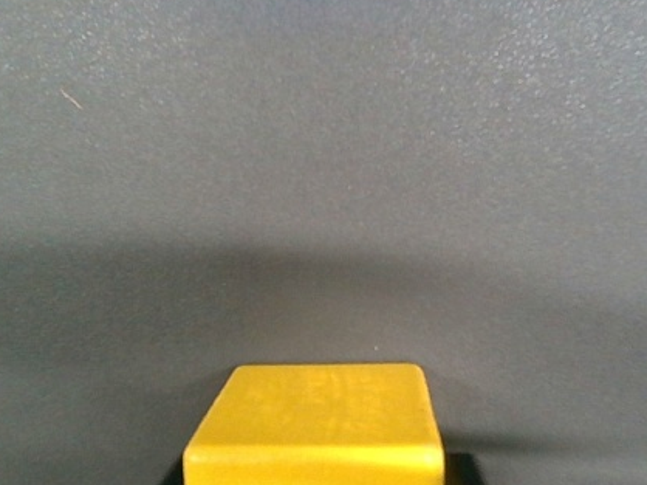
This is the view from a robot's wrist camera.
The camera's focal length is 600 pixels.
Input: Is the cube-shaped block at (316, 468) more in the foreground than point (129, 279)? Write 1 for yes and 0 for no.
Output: 1
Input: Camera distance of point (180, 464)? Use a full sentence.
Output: The distance from the camera to point (180, 464) is 14.8 cm.
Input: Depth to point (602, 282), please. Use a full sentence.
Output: Relative to the camera, point (602, 282) sits at a depth of 15.3 cm.
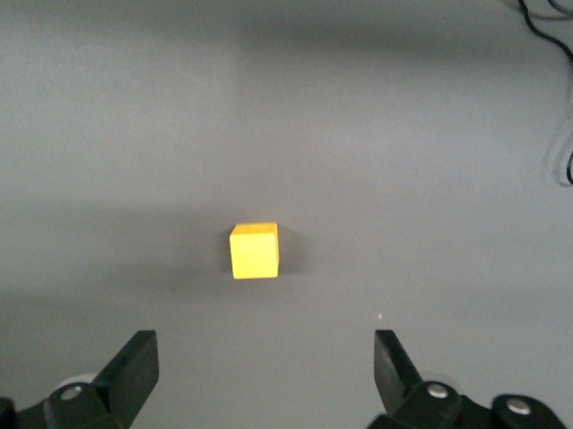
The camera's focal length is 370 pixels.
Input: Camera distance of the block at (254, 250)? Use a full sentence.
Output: The distance from the camera to the block at (254, 250) is 40.5 cm.
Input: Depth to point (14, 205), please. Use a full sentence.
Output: Relative to the camera, point (14, 205) sits at a depth of 44.6 cm.
